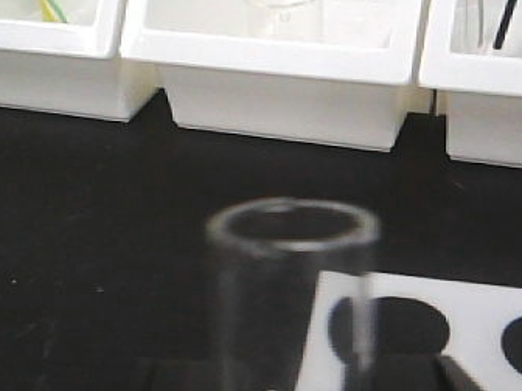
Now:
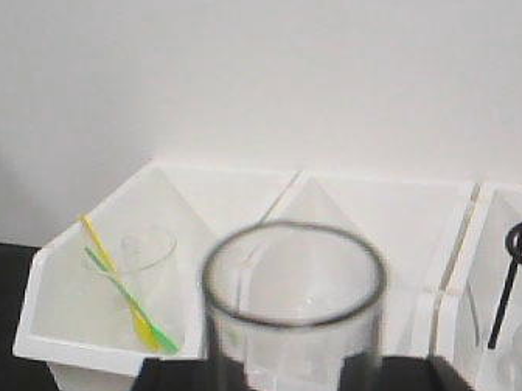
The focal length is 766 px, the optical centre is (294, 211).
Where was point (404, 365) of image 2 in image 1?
on the gripper
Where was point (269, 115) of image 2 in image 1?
out of view
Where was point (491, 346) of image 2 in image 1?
[498, 46]
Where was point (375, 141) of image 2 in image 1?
out of view
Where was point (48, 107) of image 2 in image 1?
out of view
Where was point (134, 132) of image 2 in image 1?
out of view
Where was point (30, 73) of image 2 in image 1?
out of view
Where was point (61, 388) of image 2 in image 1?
out of view
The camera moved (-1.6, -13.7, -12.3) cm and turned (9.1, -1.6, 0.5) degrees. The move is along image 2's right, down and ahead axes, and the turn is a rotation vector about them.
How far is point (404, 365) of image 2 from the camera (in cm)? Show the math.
In image 1: it moves with the camera, so can't triangulate
Depth by eye ≈ 11.3 cm
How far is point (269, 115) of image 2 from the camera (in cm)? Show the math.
In image 1: out of view, so can't triangulate
Depth by eye ≈ 69.7 cm
